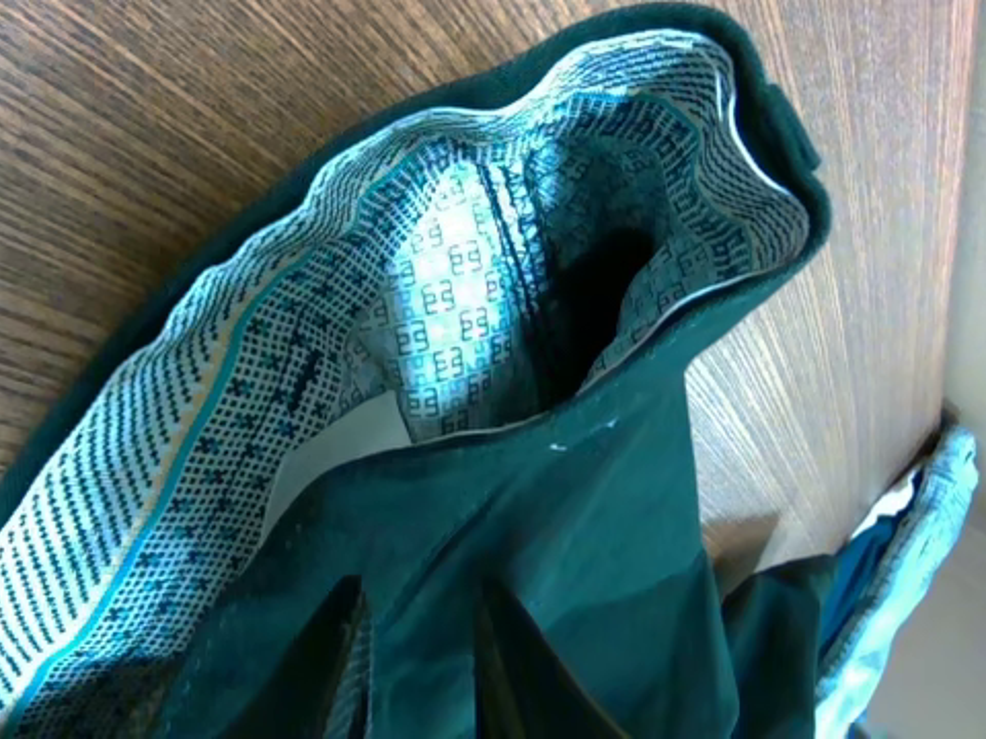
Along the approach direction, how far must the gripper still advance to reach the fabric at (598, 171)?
The forward distance from the fingertips along the gripper's axis to the fabric at (598, 171) is 4.7 centimeters.
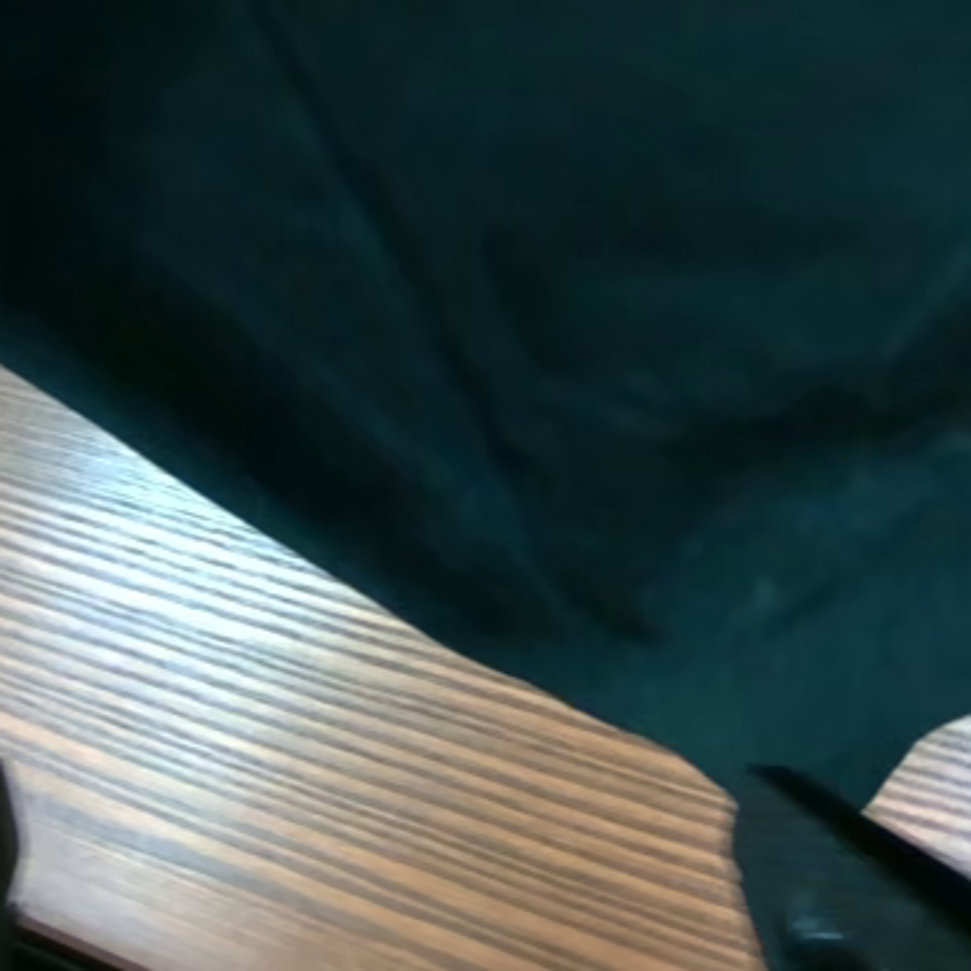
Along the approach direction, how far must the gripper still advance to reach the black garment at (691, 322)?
The forward distance from the fingertips along the gripper's axis to the black garment at (691, 322) is 6.9 centimeters.
